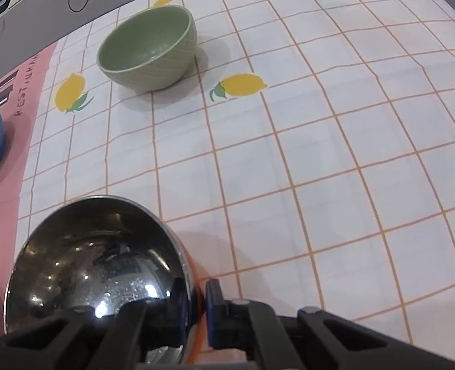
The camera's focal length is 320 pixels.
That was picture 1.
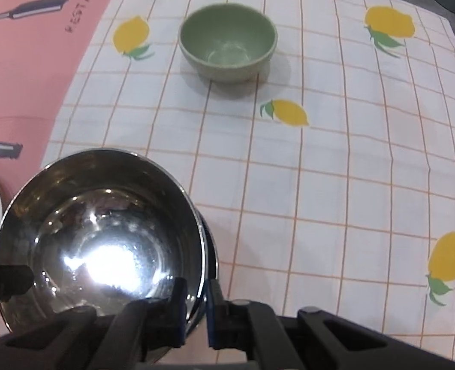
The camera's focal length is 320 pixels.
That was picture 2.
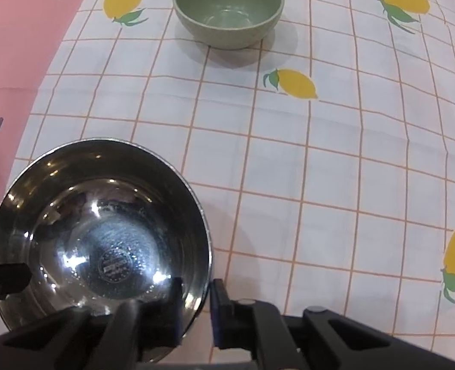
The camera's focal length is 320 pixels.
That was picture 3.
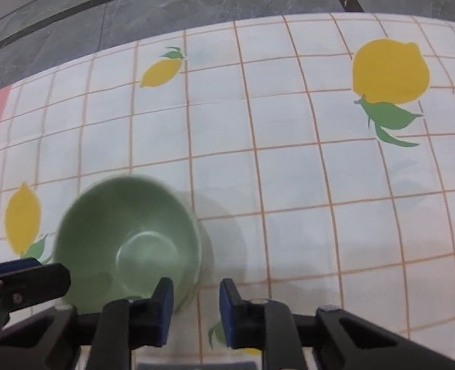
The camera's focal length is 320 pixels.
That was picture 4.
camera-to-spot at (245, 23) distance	11.4 in
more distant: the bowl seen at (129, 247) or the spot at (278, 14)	The spot at (278, 14)
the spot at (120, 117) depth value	10.6 in
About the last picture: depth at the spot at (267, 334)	2.9 in
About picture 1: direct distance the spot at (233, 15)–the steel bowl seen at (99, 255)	11.7 in
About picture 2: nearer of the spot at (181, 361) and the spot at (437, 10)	The spot at (181, 361)
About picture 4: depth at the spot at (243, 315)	3.8 in
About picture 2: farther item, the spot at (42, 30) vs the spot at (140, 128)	The spot at (42, 30)
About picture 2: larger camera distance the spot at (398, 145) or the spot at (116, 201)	The spot at (398, 145)
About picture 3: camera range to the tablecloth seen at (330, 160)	10.5 in
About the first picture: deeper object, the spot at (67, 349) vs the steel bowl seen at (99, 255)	The steel bowl seen at (99, 255)
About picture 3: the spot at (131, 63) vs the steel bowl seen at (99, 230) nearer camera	The steel bowl seen at (99, 230)
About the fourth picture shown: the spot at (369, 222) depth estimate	8.5 in
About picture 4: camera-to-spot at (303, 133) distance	9.6 in
